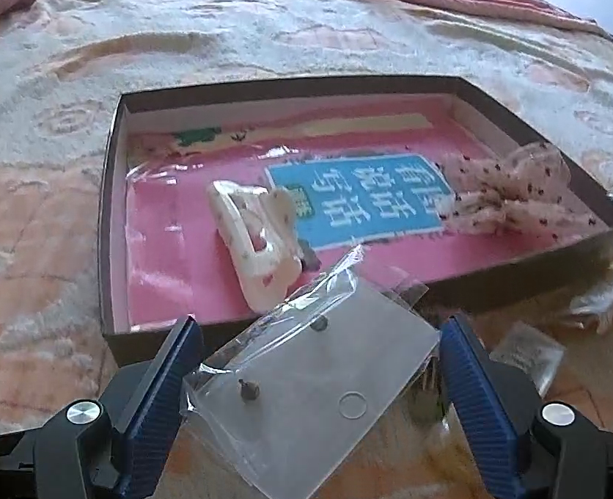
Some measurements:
Ranking the point at (x=541, y=244) and the point at (x=193, y=384) by depth, the farther comes out as the point at (x=541, y=244).
Ranking the box near (x=540, y=265) and the point at (x=31, y=133) by depth, the farther comes out as the point at (x=31, y=133).
Ranking the point at (x=456, y=39) and the point at (x=342, y=197) by depth, the farther comes out as the point at (x=456, y=39).
Ranking the point at (x=292, y=133) and the point at (x=282, y=403) by depth, the farther comes out as the point at (x=292, y=133).
